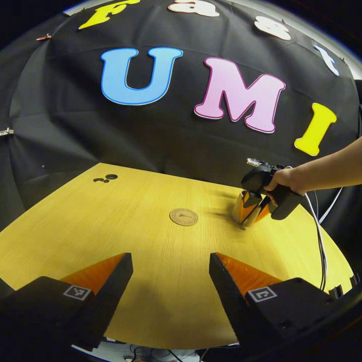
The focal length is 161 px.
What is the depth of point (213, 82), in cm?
48.0
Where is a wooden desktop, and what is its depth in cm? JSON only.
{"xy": [78, 226], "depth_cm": 34.0}
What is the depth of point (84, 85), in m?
0.457
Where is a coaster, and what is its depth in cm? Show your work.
Position in the image: (183, 217)
Endpoints: (169, 217), (198, 217)
Apparent size = 198 - 169 = 29 px
Actual size ≈ 9.0 cm
Depth = focal length * actual size / apparent size = 161 * 9.0 / 29 = 50.0 cm
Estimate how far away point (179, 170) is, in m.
0.714
